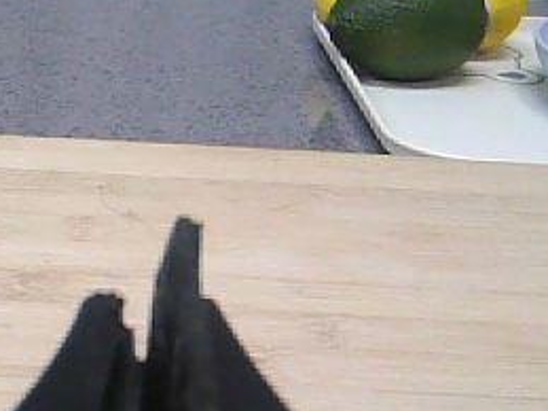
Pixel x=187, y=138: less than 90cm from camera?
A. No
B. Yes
B
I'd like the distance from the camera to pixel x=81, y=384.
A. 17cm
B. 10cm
B
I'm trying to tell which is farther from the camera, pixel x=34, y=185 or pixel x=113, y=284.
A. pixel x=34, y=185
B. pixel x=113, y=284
A
